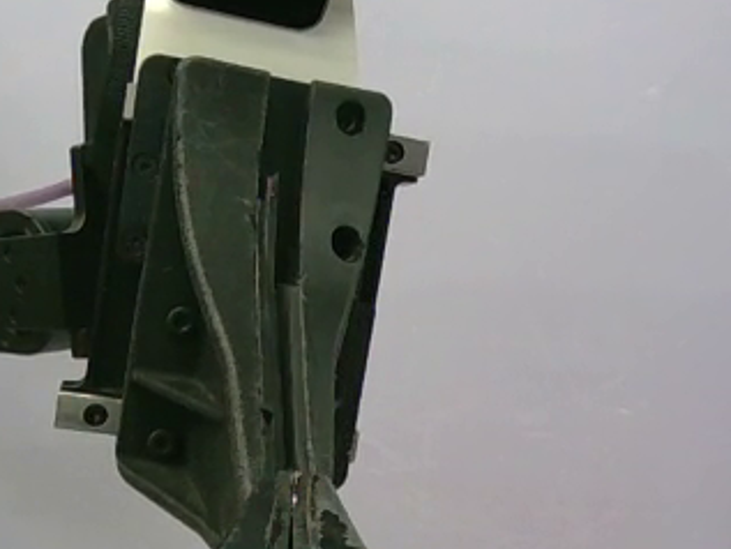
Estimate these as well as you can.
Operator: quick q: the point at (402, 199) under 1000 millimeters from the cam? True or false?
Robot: True
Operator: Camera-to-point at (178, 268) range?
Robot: The range from the camera to the point at (178, 268) is 216 millimeters.
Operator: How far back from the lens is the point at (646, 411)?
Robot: The range from the camera to the point at (646, 411) is 915 millimeters.
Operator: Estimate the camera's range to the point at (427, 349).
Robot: From the lens, the point at (427, 349) is about 842 millimeters away.
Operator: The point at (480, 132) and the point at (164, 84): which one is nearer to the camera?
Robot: Of the point at (164, 84) and the point at (480, 132), the one nearer the lens is the point at (164, 84).
